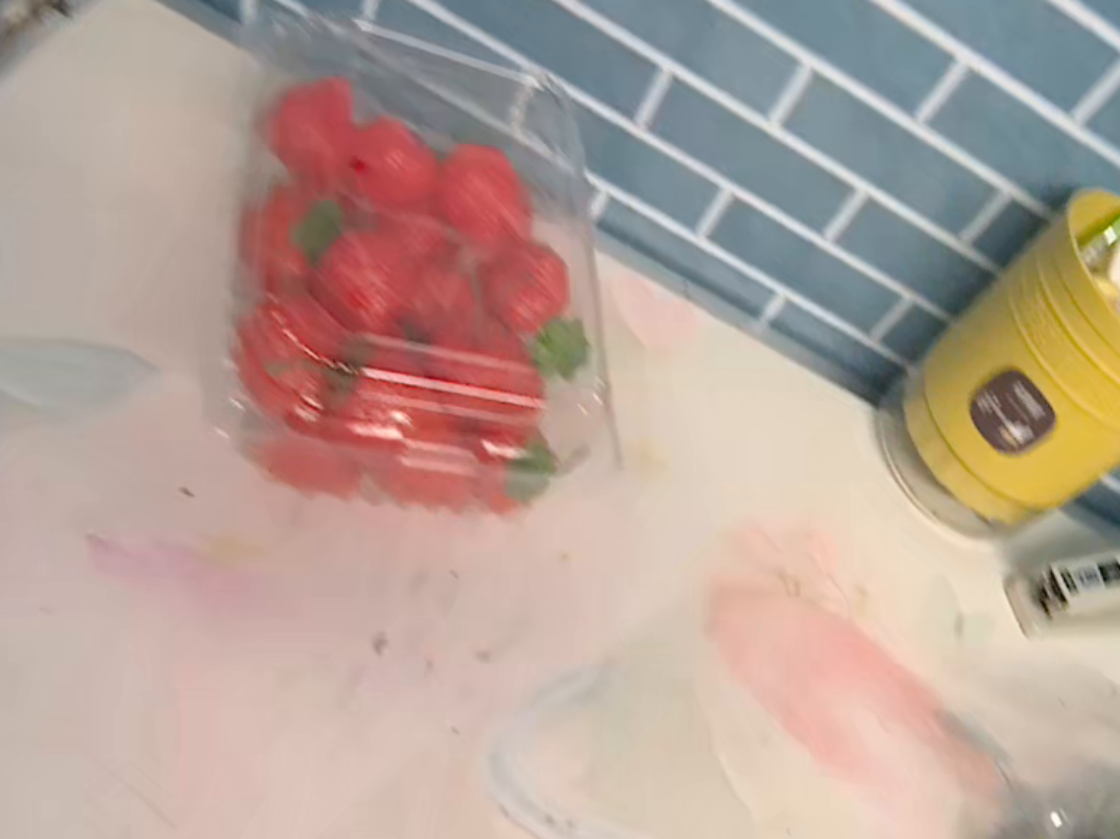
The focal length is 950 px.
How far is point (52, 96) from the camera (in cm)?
43.0
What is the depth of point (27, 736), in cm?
30.0
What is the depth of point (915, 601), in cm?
50.6
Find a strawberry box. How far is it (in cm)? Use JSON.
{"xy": [404, 377], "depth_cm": 35.5}
